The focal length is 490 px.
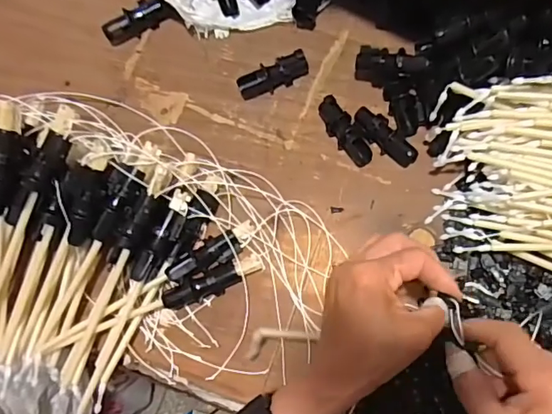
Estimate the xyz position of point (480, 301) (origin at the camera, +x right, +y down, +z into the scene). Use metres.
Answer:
(0.173, 0.079, 0.388)

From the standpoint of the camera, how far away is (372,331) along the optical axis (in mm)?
285

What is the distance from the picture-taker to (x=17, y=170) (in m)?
0.424

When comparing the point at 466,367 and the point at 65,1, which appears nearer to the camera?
the point at 466,367

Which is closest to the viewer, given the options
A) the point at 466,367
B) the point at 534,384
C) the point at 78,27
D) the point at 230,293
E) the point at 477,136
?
the point at 534,384

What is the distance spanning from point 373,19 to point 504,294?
290 mm

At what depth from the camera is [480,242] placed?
0.402 m

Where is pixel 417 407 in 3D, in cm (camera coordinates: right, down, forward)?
(11.7, 16.5, 37.5)

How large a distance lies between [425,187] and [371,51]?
129mm

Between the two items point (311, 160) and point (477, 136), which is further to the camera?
point (311, 160)

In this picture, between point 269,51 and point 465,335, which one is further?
point 269,51

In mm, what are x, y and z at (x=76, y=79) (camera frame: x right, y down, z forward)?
(-190, -119, 547)

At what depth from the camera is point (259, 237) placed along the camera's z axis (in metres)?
0.451

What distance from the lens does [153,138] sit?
495mm

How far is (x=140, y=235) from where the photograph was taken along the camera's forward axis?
0.422 meters

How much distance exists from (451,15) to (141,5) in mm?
289

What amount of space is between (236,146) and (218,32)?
0.383ft

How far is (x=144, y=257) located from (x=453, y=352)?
0.856 ft

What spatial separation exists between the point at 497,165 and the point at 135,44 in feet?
1.203

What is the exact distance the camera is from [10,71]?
576 millimetres

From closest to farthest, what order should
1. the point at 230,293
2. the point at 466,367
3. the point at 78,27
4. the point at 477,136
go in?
the point at 466,367, the point at 477,136, the point at 230,293, the point at 78,27

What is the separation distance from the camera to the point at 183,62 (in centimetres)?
52.6

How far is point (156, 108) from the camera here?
0.515 metres
